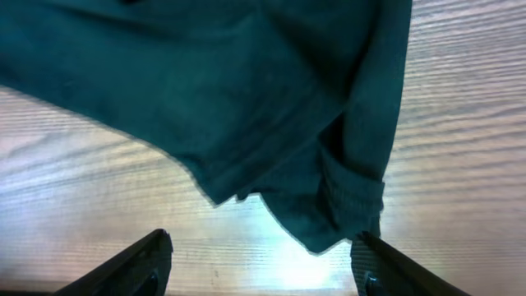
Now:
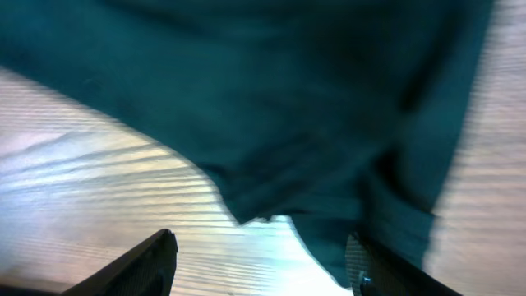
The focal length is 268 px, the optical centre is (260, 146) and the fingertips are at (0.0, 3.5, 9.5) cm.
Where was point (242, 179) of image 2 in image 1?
[215, 164]
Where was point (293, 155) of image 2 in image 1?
[257, 139]
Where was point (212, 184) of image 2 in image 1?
[189, 172]
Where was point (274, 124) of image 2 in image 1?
[237, 113]
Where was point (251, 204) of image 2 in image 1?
[224, 187]
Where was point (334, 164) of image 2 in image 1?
[292, 144]
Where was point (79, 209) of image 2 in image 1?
[66, 207]
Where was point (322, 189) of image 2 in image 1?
[285, 166]
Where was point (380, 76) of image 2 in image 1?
[323, 65]
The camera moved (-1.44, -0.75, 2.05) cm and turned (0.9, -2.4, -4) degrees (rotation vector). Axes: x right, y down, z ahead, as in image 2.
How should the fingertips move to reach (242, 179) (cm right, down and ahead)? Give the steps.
In image 1: (215, 164)
Lens distortion: small
With the camera's turn undone = (215, 164) rotated by (-0.9, 2.4, 4) degrees = (225, 165)
Shift in x = 225 - 242 = -17 px
Pixels from centre = 225 - 260 = -35 px
Depth = (focal length * move right - pixels from centre * move ahead) / shift = (268 * (-1.44) - (-35) * 2.05) / (-17) = (-385.92 - (-71.75)) / (-17) = -314.17 / (-17) = 18.5 cm
Right of the camera = (x - centre x) * depth / focal length = (242 - 260) * 18.5 / 268 = -1.2 cm
Down from the camera = (y - centre y) * depth / focal length = (179 - 146) * 18.5 / 268 = 2.3 cm
From the fingertips = (right, down, depth) - fingertips = (-1.2, 2.3, 18.5) - (0.0, 3.5, 9.5) = (-1.2, -1.2, 9.0) cm
Would closing now pinch that exact spot? no
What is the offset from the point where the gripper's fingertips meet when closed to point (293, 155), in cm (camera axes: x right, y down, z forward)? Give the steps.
In image 1: (257, 139)
Lens distortion: small
With the camera's turn undone = (257, 139) rotated by (-0.9, 2.4, 4) degrees = (269, 143)
Shift in x = 269 - 293 = -24 px
Pixels from centre = 269 - 260 = 9 px
Depth = (focal length * move right - pixels from centre * move ahead) / shift = (268 * (-1.44) - 9 * 2.05) / (-24) = (-385.92 - 18.45) / (-24) = -404.37 / (-24) = 16.8 cm
Right of the camera = (x - centre x) * depth / focal length = (293 - 260) * 16.8 / 268 = 2.1 cm
Down from the camera = (y - centre y) * depth / focal length = (155 - 146) * 16.8 / 268 = 0.6 cm
From the fingertips = (right, down, depth) - fingertips = (2.1, 0.6, 16.8) - (0.0, 3.5, 9.5) = (2.1, -2.9, 7.3) cm
Would closing now pinch that exact spot? no
